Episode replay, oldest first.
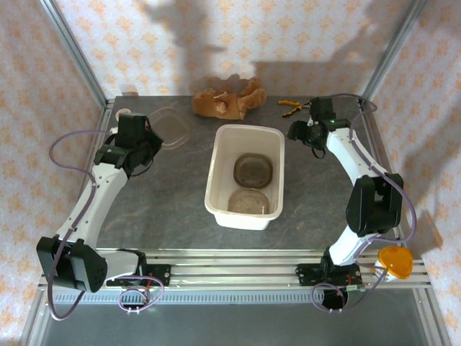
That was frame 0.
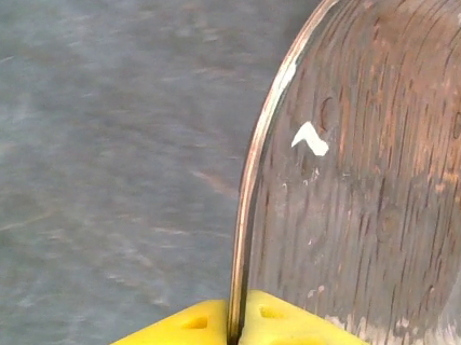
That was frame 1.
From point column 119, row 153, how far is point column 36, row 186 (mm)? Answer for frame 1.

Around 60 mm, point to point.

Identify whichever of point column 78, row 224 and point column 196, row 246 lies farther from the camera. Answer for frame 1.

Point column 196, row 246 is more distant.

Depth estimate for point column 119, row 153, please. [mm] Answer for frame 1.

It's roughly 307 mm from the lens.

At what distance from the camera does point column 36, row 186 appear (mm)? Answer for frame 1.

275 mm or so.

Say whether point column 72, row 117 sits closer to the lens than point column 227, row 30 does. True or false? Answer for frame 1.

true

